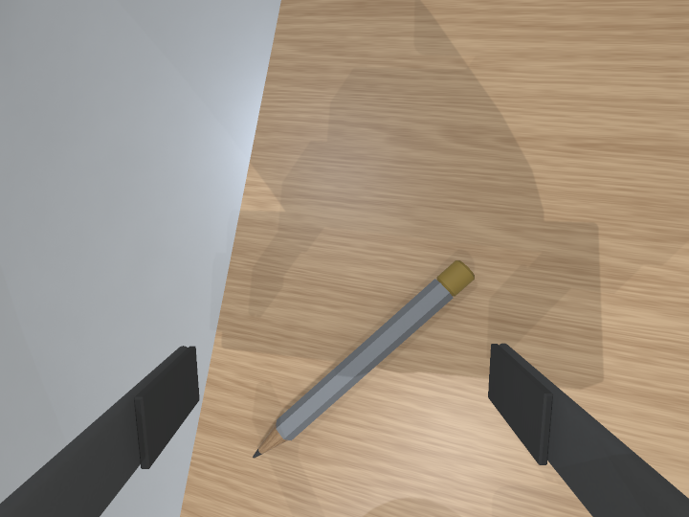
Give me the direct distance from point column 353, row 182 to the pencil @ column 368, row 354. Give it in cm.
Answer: Somewhere around 7.7 centimetres.
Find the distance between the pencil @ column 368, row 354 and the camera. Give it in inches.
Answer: 5.7 inches from the camera.
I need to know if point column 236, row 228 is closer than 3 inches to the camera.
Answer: no
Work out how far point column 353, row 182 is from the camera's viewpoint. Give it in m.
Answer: Its depth is about 0.164 metres.
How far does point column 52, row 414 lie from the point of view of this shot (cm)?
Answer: It's about 18.5 centimetres away.
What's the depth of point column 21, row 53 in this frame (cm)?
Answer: Its depth is about 22.1 centimetres.
